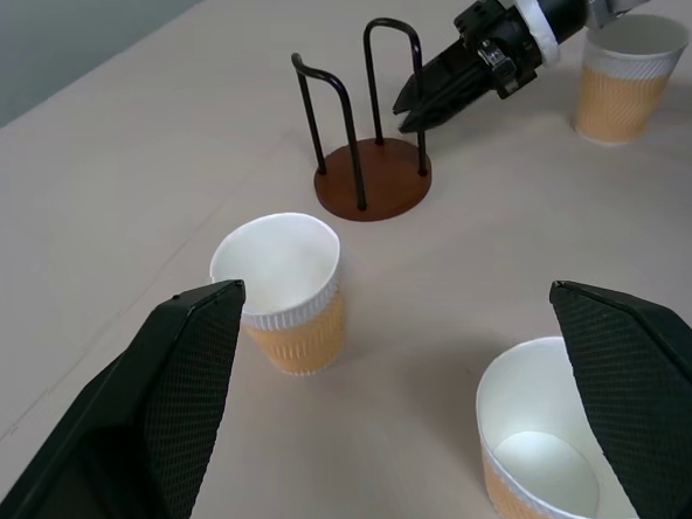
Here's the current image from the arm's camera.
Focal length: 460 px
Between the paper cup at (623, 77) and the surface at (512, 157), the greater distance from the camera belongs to the surface at (512, 157).
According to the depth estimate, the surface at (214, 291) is 90 mm from the camera.
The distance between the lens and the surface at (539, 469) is 232 mm.
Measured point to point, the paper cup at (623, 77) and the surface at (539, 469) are 292 mm apart.
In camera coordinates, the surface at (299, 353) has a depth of 271 mm.
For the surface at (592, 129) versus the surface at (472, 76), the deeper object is the surface at (592, 129).
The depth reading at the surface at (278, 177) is 444 mm.
